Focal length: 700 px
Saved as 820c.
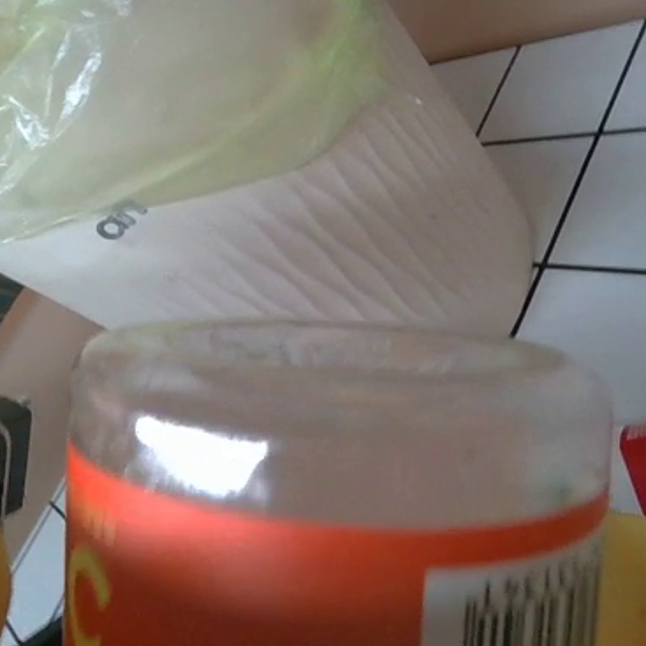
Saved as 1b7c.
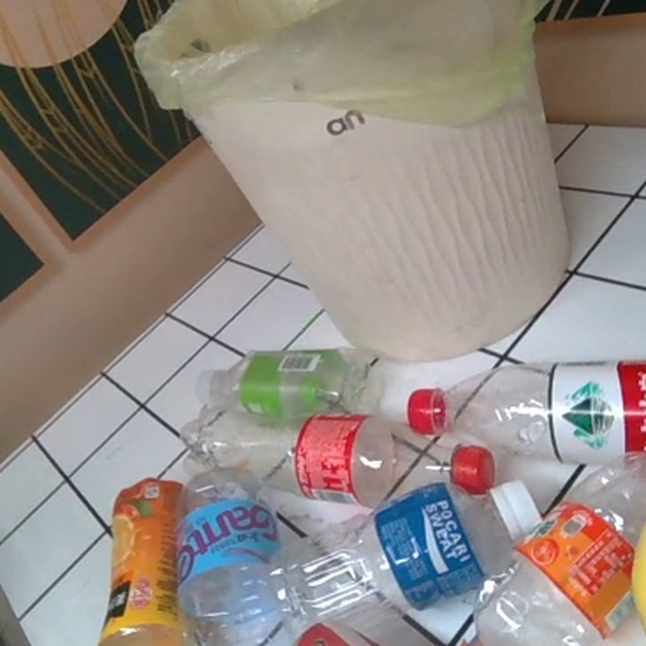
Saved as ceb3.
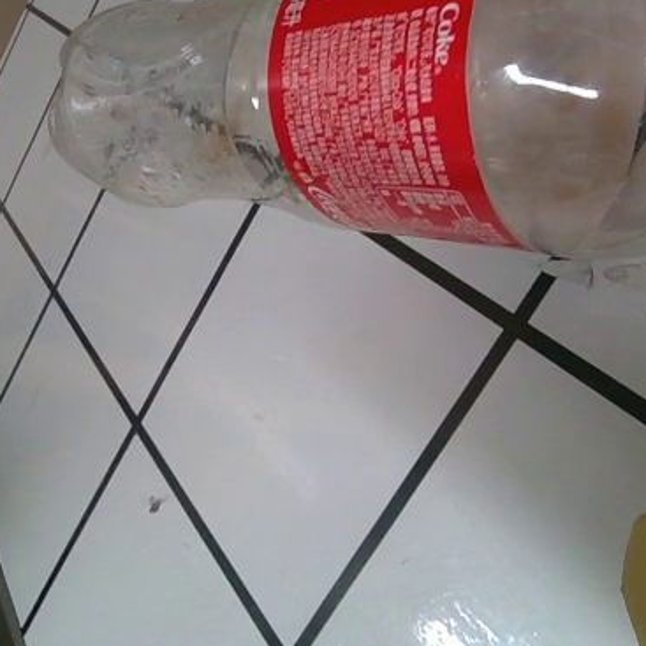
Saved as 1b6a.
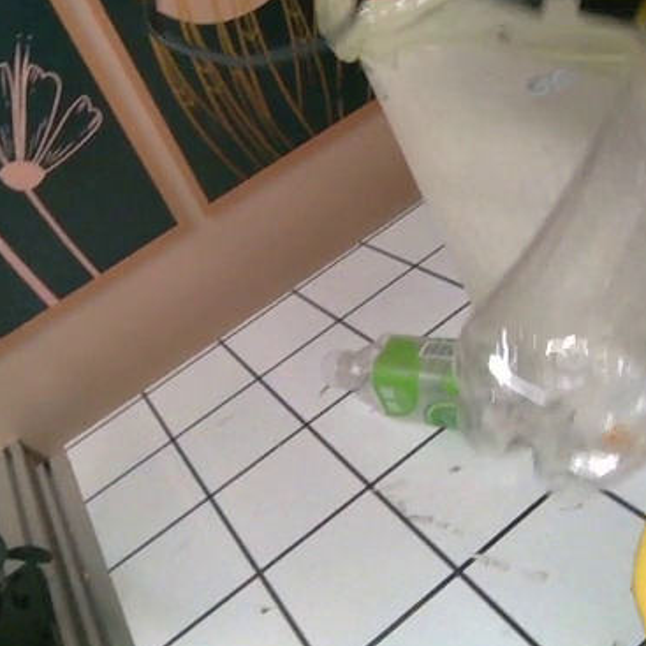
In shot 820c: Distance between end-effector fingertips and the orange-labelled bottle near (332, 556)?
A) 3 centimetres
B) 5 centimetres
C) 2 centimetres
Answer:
A) 3 centimetres
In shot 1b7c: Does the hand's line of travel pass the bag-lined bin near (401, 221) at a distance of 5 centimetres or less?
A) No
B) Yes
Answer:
A) No
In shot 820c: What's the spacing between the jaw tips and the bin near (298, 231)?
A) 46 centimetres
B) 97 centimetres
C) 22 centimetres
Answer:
C) 22 centimetres
